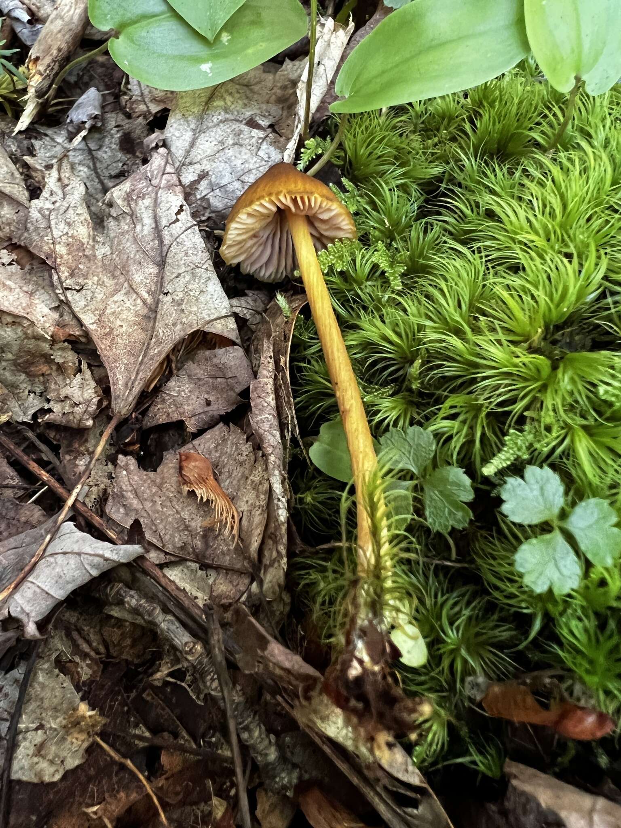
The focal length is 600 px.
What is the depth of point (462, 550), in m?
0.108
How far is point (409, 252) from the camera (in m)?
0.127
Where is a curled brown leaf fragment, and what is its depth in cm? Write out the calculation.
Position in the image: (209, 491)
Endpoints: (181, 451), (238, 538)
Size in the image = sqrt((238 - 181)^2 + (538 - 451)^2) = 104 px
True size ≈ 2.0 cm
Depth = focal length * true size / size in the image = 600 * 2.0 / 104 = 11.5 cm
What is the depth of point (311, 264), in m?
0.128
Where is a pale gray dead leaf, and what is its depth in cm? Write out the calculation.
Position in the image: (131, 269)
Endpoints: (66, 160), (168, 351)
Size in the image = sqrt((168 - 66)^2 + (351 - 160)^2) = 217 px
True size ≈ 4.9 cm
Depth = focal length * true size / size in the image = 600 * 4.9 / 217 = 13.5 cm
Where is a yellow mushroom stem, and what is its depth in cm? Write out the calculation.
Position in the image: (338, 381)
Endpoints: (300, 214), (368, 572)
Size in the image = sqrt((368 - 300)^2 + (572 - 214)^2) = 364 px
True size ≈ 7.1 cm
Depth = focal length * true size / size in the image = 600 * 7.1 / 364 = 11.7 cm
